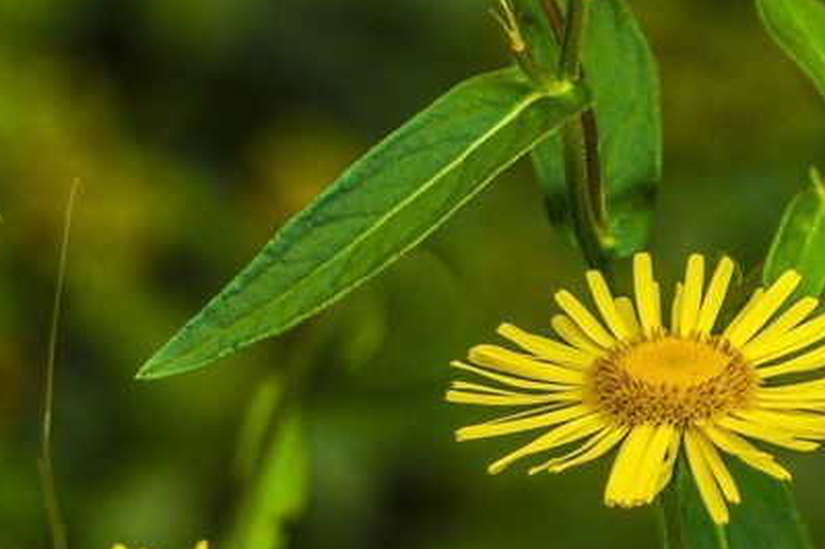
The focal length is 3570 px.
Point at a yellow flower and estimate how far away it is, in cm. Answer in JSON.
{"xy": [677, 384], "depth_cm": 28.0}
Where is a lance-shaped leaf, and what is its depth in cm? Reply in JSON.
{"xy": [374, 215], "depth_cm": 28.7}
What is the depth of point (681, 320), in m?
0.286
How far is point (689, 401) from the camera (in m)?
0.279
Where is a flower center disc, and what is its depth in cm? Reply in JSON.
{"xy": [671, 380], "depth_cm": 28.0}
